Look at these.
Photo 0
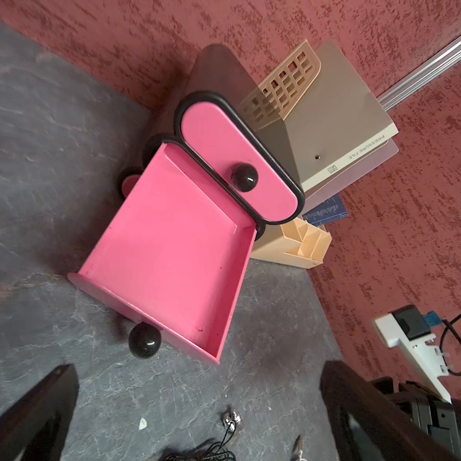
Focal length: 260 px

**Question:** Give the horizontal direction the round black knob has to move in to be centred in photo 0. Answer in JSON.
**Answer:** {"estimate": "right"}

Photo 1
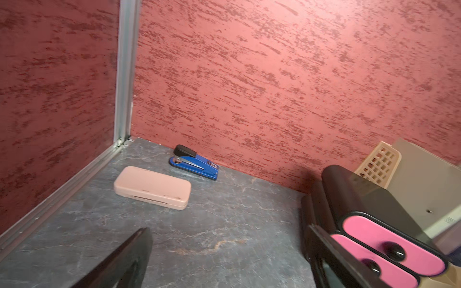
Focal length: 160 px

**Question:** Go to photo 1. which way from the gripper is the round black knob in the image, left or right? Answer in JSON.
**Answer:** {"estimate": "right"}

